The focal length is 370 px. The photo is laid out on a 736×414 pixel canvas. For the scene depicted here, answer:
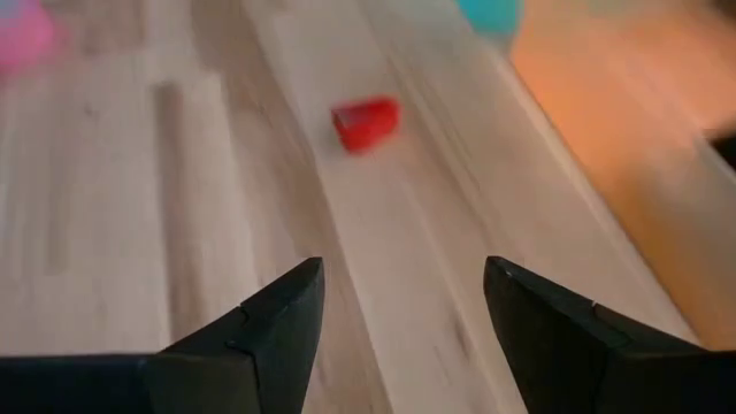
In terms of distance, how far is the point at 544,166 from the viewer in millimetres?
217

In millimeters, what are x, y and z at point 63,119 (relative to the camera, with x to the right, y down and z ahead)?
(-193, -55, 230)

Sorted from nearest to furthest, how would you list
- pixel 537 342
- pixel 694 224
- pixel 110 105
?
pixel 537 342 < pixel 694 224 < pixel 110 105

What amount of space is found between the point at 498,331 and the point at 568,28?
10.22 inches

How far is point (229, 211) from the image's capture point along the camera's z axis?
203mm

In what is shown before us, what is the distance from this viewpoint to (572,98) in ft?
0.787

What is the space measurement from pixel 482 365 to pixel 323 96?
0.180m

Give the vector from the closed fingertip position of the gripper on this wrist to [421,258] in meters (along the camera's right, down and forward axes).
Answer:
(0.014, 0.008, 0.082)

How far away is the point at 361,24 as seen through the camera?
27.1 centimetres

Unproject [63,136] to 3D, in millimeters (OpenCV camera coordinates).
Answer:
(-188, -43, 224)

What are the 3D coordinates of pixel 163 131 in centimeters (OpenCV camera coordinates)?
(-12.8, -4.6, 22.7)

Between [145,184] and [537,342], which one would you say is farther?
[145,184]

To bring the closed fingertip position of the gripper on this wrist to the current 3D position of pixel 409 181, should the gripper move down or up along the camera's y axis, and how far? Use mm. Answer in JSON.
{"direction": "up", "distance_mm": 33}

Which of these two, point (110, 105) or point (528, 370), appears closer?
point (528, 370)

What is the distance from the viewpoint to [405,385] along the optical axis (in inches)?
6.49

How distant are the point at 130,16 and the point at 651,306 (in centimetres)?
38.0

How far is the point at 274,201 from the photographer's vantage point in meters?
0.206

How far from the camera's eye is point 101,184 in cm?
21.0

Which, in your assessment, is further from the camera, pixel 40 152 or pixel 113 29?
pixel 113 29

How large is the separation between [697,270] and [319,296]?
200 millimetres

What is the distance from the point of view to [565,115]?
0.233 metres

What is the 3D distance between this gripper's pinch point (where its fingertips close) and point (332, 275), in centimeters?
8.5

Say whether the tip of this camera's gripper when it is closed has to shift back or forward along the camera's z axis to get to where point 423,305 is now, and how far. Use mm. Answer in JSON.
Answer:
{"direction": "forward", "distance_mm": 72}

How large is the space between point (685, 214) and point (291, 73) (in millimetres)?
249

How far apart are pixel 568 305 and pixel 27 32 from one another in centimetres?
34.4

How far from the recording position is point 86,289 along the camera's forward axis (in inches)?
7.20

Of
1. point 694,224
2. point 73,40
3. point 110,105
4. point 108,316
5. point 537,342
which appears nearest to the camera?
point 537,342
